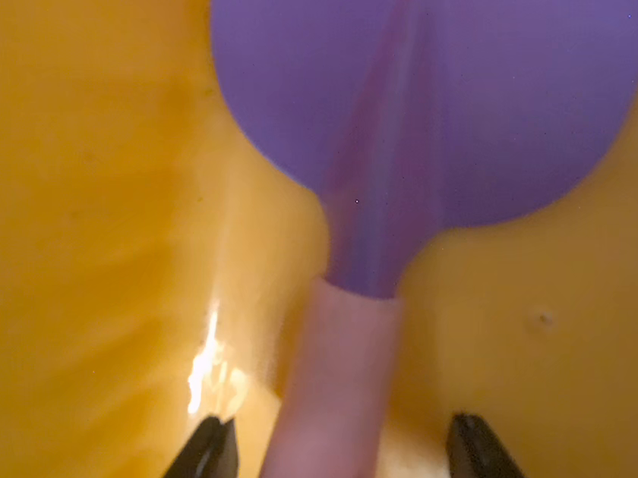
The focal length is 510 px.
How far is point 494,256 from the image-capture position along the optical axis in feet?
0.292

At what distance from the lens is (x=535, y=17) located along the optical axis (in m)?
0.073

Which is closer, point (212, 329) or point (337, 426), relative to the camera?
point (337, 426)

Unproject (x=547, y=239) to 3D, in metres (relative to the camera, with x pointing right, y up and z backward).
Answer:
(0.038, 0.000, -0.086)

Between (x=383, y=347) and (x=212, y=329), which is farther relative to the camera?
(x=212, y=329)

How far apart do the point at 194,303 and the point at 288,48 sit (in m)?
0.054

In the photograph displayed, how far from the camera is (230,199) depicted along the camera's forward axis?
103 mm

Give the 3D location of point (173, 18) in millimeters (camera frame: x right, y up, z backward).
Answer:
(-25, 35, -83)

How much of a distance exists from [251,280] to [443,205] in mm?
42

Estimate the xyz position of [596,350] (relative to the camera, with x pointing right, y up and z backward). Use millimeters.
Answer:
(46, -17, -88)

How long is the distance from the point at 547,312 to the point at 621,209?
0.020 metres

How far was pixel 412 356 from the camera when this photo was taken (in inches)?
3.89

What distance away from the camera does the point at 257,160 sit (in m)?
0.099

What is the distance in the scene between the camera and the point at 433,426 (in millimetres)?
101

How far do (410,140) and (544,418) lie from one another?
0.052 meters

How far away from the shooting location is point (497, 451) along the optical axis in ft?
0.287

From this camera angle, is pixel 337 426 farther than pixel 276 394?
No

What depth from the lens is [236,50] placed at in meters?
0.088

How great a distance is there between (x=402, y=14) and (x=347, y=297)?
0.044 meters

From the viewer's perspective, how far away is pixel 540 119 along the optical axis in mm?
78

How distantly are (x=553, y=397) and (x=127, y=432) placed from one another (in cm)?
8.2
